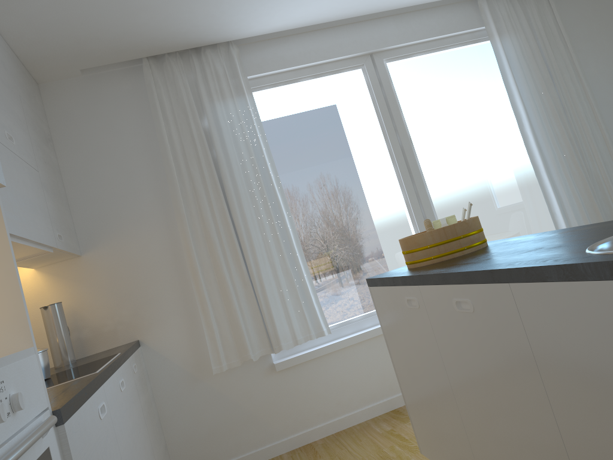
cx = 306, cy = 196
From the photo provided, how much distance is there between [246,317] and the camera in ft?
11.0

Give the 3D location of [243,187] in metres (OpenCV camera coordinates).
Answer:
(-0.41, -0.06, 3.50)

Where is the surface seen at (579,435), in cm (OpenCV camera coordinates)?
(68, 59, 131)

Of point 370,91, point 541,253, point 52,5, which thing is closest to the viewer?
point 541,253

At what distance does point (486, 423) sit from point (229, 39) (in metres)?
2.84

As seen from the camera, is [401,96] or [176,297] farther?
[401,96]

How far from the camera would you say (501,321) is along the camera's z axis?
1515 mm

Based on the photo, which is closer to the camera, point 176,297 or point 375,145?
point 176,297

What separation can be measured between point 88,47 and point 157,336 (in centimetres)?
181

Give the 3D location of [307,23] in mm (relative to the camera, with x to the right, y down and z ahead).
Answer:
(11, -1225, 3743)

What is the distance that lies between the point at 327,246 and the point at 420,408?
1553mm

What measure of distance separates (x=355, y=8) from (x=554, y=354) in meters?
2.98

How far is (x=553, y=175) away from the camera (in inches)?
159

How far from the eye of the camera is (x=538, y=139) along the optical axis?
4.09 metres

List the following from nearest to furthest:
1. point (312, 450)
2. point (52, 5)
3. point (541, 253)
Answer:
point (541, 253) → point (52, 5) → point (312, 450)

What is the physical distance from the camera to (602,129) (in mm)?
4185

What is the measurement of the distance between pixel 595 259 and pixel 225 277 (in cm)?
252

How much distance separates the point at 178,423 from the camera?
3.25m

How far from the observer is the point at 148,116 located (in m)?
3.54

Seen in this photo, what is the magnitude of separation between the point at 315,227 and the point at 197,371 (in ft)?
4.03

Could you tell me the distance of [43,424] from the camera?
119cm

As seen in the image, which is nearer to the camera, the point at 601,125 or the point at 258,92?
the point at 258,92

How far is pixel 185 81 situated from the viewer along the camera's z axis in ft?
11.7
